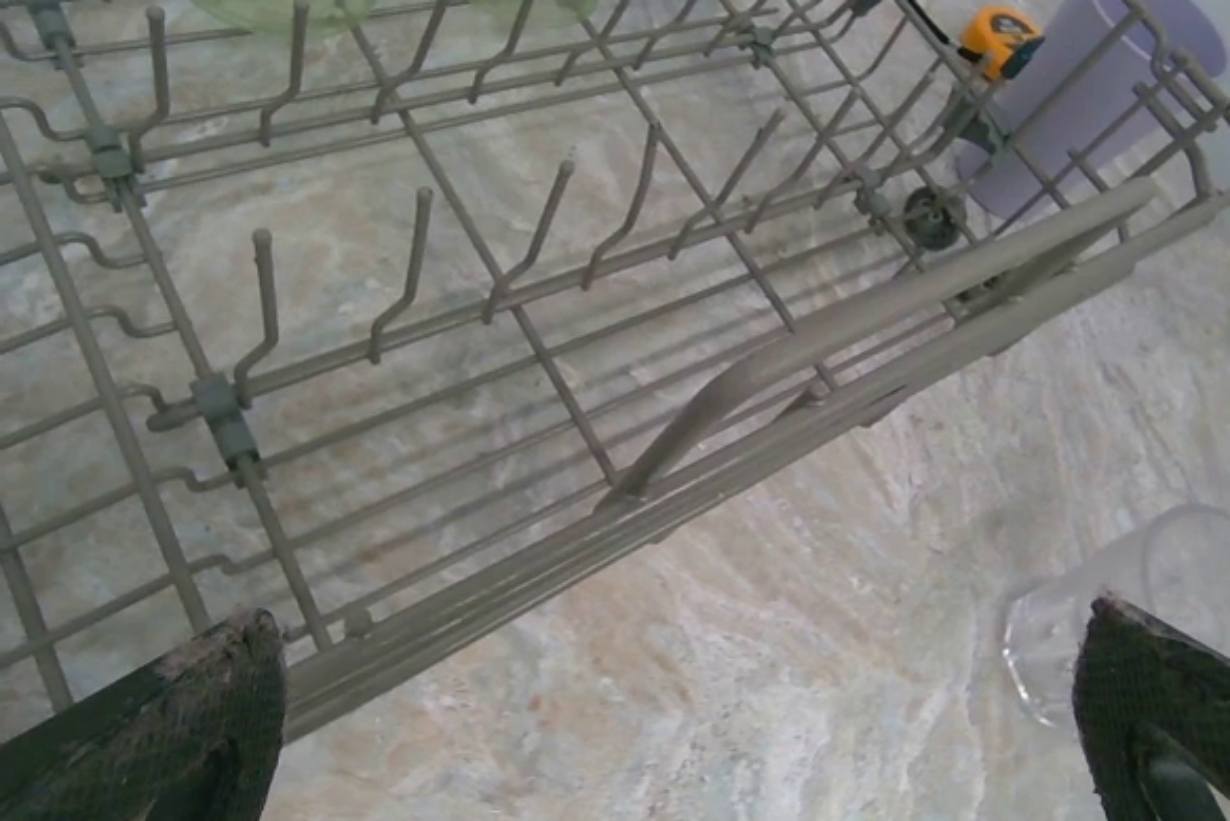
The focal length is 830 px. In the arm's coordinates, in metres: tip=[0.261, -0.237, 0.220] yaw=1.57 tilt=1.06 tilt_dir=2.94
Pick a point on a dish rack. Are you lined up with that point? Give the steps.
Dish rack: at (494, 404)
Spot straight below the gripper: (461, 786)
Gap right in the picture ≈ -0.004 m
Gap up in the picture ≈ 0.139 m
Picture right, in the arm's axes = (cos(yaw), sin(yaw)) = (cos(1.57), sin(1.57)) = (0.001, 1.000)
Picture up, in the arm's axes = (-sin(yaw), cos(yaw)) = (-1.000, 0.001)
Move = gap right * picture right + gap up * picture up = -0.004 * (0.001, 1.000) + 0.139 * (-1.000, 0.001) = (-0.139, -0.004) m
Goal = tip + move = (0.261, -0.237) + (-0.139, -0.004) = (0.122, -0.241) m
Distance to move = sqrt((-0.139)^2 + (-0.004)^2) = 0.139 m
Lined up (within 0.02 m)? 0.139 >= 0.02, so no
